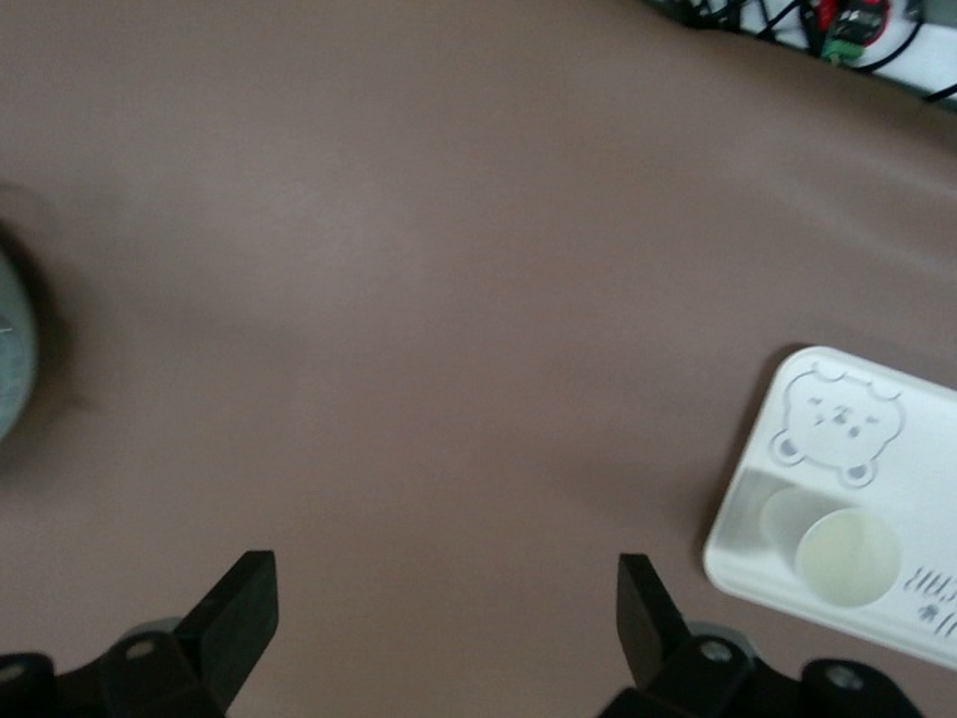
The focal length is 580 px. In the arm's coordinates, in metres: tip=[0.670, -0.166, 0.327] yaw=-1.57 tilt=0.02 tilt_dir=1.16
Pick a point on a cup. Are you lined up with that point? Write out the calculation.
Cup: pixel (845, 555)
Where the gripper would land: (480, 408)
Gap right in the image ≈ 0.259 m
Gap up in the image ≈ -0.096 m
Image right, in the arm's axes = (cos(yaw), sin(yaw)) = (cos(-1.57), sin(-1.57)) = (0.001, -1.000)
Image up, in the arm's axes = (-sin(yaw), cos(yaw)) = (1.000, 0.001)
Move = gap right × image right + gap up × image up = 0.259 × (0.001, -1.000) + (-0.096) × (1.000, 0.001) = (-0.096, -0.259) m
Target = tip + move = (0.670, -0.166) + (-0.096, -0.259) = (0.574, -0.425) m
Distance to move = √((-0.096)² + (-0.259)²) = 0.276 m
Lined up (within 0.02 m)? 0.276 ≥ 0.02, so no
